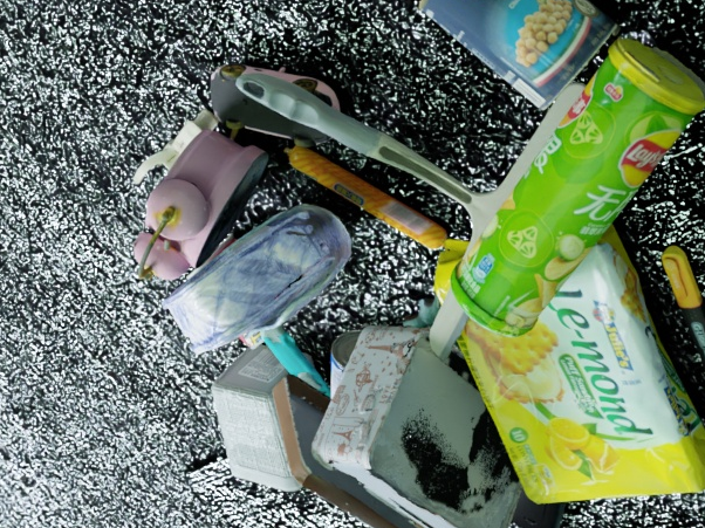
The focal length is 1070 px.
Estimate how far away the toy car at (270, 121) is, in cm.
88.5
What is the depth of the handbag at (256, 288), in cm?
89.0
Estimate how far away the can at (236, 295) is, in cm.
101.8
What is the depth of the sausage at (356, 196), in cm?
90.4
